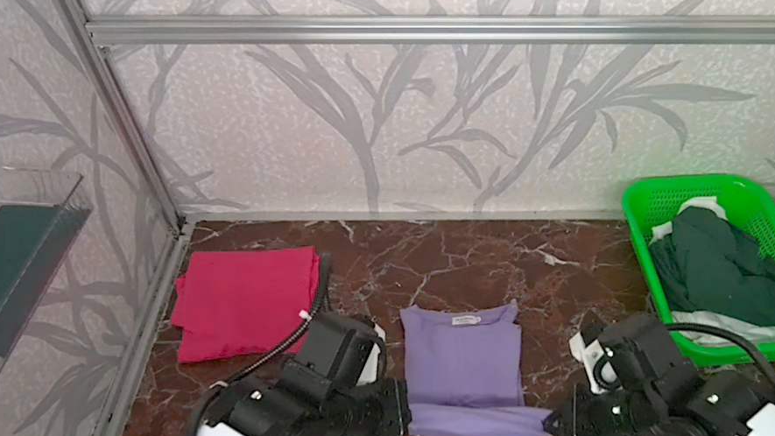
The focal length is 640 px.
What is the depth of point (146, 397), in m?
1.00
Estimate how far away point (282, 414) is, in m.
0.54
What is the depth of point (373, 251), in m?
1.20
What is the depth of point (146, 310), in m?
1.17
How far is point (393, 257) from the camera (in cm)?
118.5
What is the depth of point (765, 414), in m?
0.56
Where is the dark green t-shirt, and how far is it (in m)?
(706, 256), 1.024 m
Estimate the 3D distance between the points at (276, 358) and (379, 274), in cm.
56.1
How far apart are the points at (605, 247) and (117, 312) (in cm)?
86.8
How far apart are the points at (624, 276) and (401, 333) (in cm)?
42.0
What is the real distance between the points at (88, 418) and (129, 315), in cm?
19.6
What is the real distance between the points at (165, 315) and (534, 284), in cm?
64.1
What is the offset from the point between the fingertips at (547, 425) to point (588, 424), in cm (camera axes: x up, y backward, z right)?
2.3, 9.6, 3.2
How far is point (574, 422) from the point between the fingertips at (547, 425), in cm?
10.9
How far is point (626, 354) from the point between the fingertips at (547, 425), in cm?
20.7
